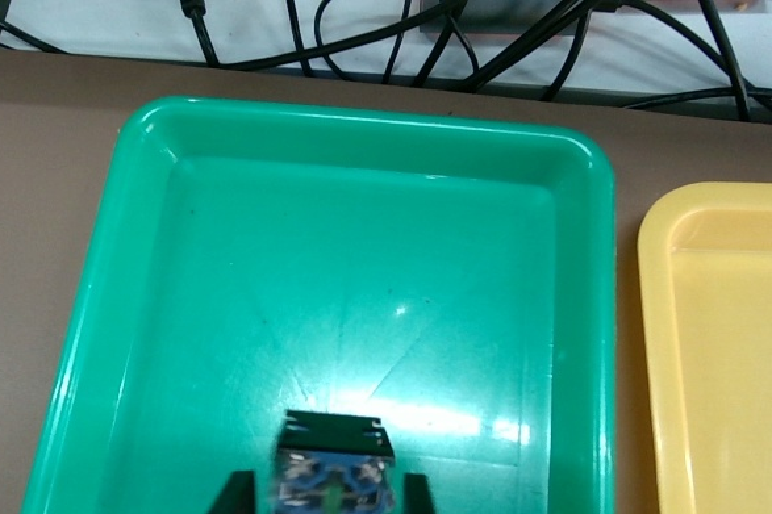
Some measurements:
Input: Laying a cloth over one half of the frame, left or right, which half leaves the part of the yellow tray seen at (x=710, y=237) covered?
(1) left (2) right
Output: 2
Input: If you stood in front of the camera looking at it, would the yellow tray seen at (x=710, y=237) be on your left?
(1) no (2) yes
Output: 2
